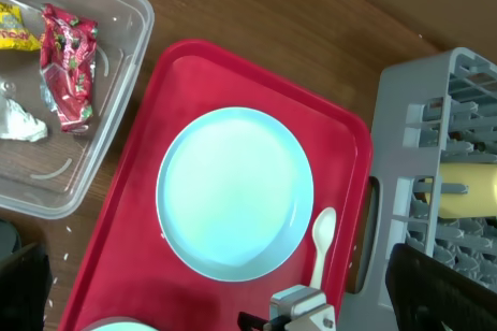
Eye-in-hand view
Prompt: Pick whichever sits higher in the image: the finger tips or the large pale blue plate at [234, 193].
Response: the large pale blue plate at [234, 193]

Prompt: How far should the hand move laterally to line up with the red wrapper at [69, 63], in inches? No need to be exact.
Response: left: 6 inches

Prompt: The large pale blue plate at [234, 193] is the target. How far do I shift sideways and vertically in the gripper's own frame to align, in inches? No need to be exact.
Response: right: 1 inch, down: 6 inches

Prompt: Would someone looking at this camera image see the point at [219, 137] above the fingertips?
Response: yes

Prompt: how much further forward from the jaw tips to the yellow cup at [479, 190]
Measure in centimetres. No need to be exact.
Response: approx. 27 centimetres

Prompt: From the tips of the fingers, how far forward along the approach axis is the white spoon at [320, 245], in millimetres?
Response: approx. 249 millimetres

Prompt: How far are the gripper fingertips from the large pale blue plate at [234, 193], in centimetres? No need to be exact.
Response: approx. 30 centimetres

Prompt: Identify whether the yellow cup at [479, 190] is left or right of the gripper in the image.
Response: right

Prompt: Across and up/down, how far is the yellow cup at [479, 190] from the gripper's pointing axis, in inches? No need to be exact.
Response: right: 12 inches, then down: 6 inches

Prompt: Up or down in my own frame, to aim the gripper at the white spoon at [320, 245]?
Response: down

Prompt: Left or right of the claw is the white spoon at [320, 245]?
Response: right

